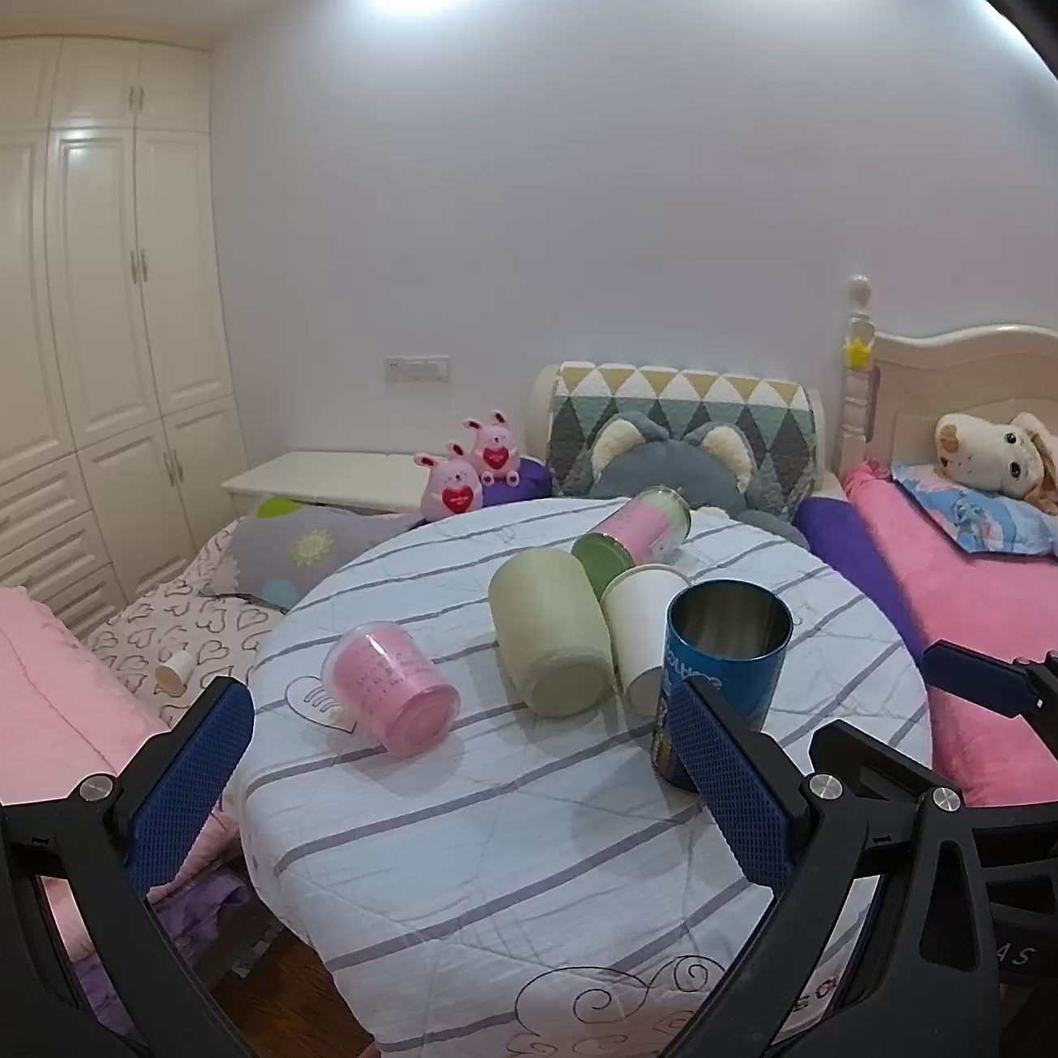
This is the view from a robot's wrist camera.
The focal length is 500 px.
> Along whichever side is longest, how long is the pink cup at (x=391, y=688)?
approx. 8.8 cm
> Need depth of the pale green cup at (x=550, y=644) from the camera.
approx. 29.1 cm
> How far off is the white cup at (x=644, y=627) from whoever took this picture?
approx. 30.0 cm
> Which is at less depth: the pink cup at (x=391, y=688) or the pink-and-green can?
the pink cup
